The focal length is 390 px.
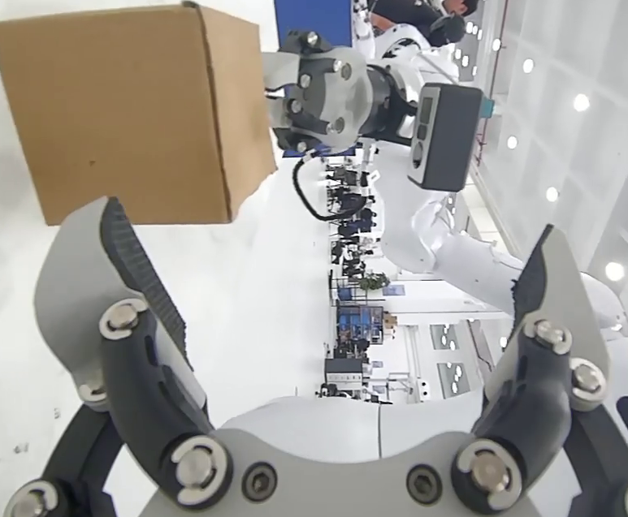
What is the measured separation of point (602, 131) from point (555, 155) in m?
0.963

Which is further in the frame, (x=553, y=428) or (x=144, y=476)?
(x=144, y=476)

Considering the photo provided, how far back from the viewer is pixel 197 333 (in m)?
0.337

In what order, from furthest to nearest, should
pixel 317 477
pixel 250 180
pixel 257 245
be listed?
1. pixel 257 245
2. pixel 250 180
3. pixel 317 477

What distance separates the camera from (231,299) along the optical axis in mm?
420

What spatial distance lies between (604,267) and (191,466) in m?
6.854

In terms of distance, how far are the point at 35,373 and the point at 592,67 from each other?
22.056 feet

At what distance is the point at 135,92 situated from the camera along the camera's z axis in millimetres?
148

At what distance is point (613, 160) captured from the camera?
474.6 centimetres

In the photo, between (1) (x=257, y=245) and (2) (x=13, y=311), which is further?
(1) (x=257, y=245)

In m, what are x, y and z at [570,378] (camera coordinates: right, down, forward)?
(0.054, 0.026, 0.080)

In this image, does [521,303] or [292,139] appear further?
[292,139]

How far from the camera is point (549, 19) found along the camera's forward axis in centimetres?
541.4

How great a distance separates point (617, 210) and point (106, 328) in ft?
20.984

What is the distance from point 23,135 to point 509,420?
0.612ft

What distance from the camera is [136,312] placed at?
78 mm

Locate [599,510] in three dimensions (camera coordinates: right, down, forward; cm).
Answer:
(4.8, 4.3, 6.4)

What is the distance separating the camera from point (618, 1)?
423.9 cm

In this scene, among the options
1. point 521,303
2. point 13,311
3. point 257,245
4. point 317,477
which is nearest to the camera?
point 317,477

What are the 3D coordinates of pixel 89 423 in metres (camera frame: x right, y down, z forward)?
(-0.046, 0.033, 0.084)

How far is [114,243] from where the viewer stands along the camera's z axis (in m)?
0.088

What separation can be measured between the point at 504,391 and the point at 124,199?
0.159m

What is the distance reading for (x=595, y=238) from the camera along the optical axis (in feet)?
17.293
